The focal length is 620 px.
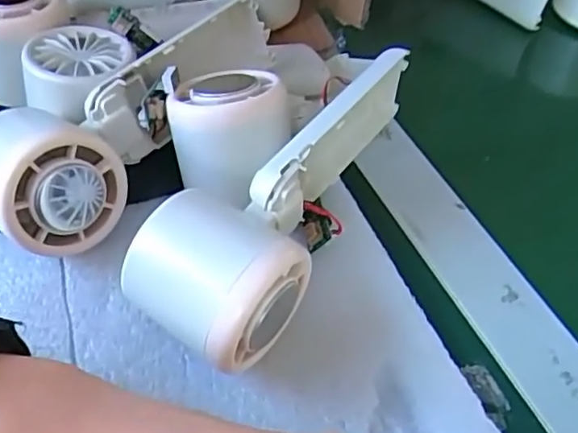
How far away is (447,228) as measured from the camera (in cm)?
33.0

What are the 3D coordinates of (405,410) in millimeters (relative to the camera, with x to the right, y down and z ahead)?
(46, 77, 248)

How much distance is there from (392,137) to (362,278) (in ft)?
0.399

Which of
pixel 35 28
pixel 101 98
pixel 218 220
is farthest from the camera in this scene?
pixel 35 28

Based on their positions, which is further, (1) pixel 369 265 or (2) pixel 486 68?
(2) pixel 486 68

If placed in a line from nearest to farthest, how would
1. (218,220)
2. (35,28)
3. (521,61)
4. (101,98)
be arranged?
(218,220) < (101,98) < (35,28) < (521,61)

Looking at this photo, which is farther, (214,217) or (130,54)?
(130,54)

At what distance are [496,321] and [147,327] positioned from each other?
0.159 m

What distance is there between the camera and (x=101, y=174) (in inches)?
10.45

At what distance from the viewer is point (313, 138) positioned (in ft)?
0.845

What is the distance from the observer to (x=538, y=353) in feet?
0.923

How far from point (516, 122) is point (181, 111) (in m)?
0.311

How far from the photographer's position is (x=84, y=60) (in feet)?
0.999

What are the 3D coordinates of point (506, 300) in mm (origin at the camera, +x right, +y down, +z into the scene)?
(103, 40, 298)

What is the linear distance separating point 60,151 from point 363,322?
145mm

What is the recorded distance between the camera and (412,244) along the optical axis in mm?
323

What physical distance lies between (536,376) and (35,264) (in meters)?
0.224

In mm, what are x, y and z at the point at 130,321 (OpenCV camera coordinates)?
(-66, 44, 257)

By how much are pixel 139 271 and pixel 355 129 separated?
5.08 inches

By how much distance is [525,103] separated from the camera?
0.497 metres

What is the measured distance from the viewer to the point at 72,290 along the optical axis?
0.869 feet

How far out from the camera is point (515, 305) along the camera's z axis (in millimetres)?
296
